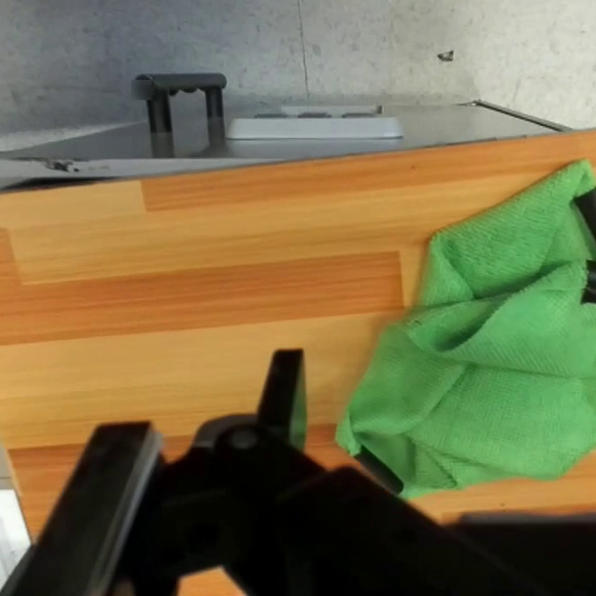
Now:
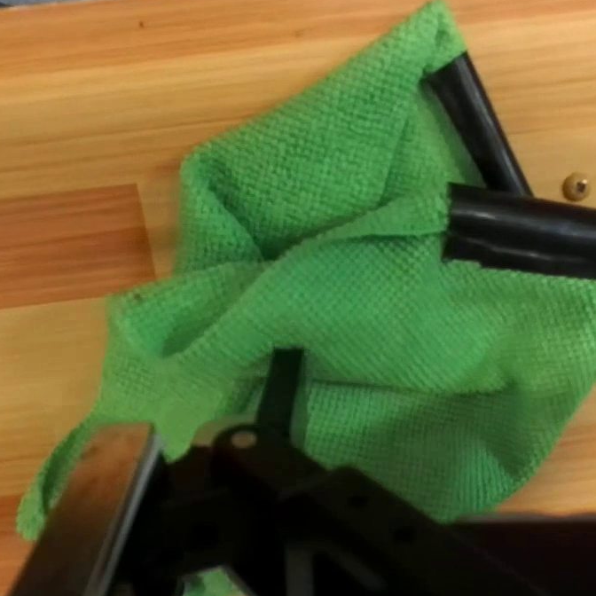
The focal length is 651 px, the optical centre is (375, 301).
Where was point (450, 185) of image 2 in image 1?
[588, 262]
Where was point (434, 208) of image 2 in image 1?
[579, 276]
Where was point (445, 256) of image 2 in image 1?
[583, 301]
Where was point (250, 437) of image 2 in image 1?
on the gripper
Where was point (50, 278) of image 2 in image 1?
[345, 301]
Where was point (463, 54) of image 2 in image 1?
out of view
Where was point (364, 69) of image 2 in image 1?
[538, 194]
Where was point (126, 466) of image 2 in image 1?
on the gripper
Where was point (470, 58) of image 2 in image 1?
out of view
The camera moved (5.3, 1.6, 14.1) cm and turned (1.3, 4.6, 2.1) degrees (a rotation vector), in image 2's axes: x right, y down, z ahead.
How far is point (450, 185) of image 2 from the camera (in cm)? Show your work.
In image 1: (588, 262)
Lens distortion: small
With the camera's turn undone = (588, 262) rotated by (-1.3, -4.6, -2.1) degrees = (530, 271)
Parallax in y = 271 - 185 = 86 px
Pixels from centre = 271 - 301 = -30 px
Depth = (focal length * move down - pixels from centre * move ahead) / parallax = (651 * 1.6 - (-30) * 14.1) / 86 = (1041.6 - (-423)) / 86 = 1464.6 / 86 = 17.0 cm
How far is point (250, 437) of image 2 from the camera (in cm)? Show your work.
In image 1: it moves with the camera, so can't triangulate
Depth by eye ≈ 11.5 cm
